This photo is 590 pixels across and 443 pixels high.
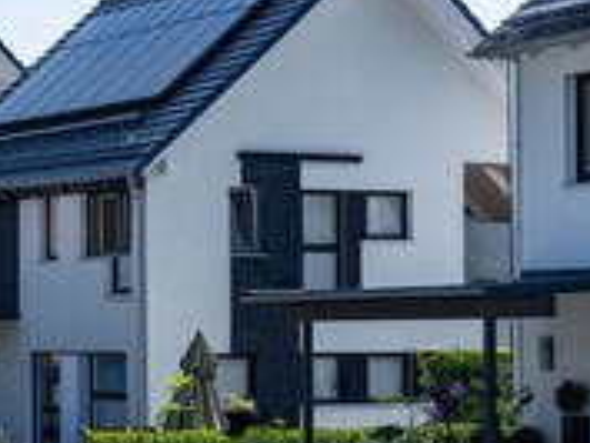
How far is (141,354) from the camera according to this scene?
111ft

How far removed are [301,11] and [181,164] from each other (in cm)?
239

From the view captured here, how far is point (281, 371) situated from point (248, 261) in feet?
4.59

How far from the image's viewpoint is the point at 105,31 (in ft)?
128

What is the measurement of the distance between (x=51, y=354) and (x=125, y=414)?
2.46 m

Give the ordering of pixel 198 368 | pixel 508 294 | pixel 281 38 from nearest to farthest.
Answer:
1. pixel 508 294
2. pixel 198 368
3. pixel 281 38

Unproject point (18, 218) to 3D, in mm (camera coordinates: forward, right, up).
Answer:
(36902, -3592, 46)

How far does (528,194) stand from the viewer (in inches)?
1010

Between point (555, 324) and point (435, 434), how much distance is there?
7.50 ft

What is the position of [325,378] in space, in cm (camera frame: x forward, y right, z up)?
(3487, 36, -191)

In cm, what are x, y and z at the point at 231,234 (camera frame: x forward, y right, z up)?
(3443, -76, -16)

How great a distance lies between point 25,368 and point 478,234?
6143mm

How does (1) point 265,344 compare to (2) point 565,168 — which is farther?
(1) point 265,344

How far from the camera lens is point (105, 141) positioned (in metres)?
34.9

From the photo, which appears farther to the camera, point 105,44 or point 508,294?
point 105,44

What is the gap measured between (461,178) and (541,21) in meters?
10.9

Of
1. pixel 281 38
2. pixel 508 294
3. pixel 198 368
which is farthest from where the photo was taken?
pixel 281 38

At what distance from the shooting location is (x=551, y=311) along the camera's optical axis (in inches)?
917

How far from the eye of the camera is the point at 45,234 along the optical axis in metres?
36.3

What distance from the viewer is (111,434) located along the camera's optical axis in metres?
24.9

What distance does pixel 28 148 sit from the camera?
3665 cm

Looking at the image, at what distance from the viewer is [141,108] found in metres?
34.8
